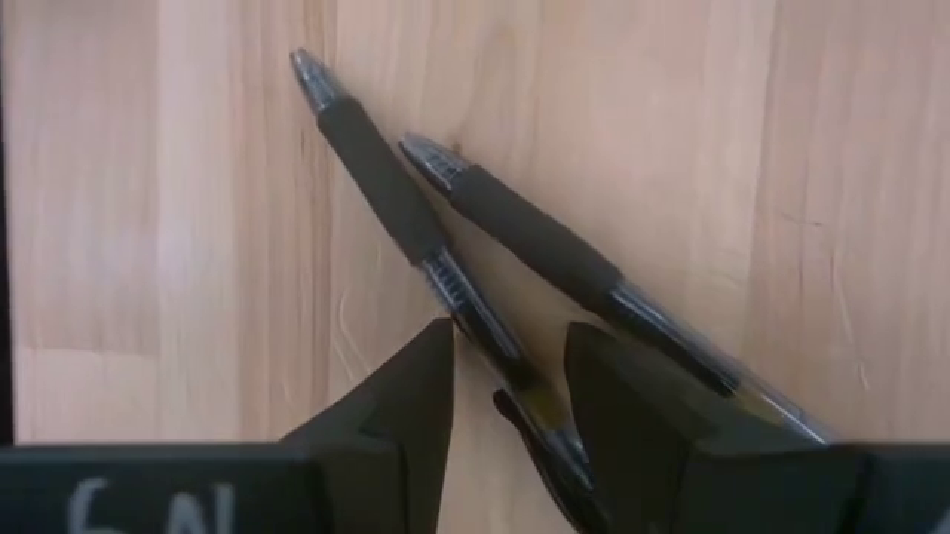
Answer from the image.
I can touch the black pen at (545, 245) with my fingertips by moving 0.3cm right, 2.8cm up and 1.0cm back.
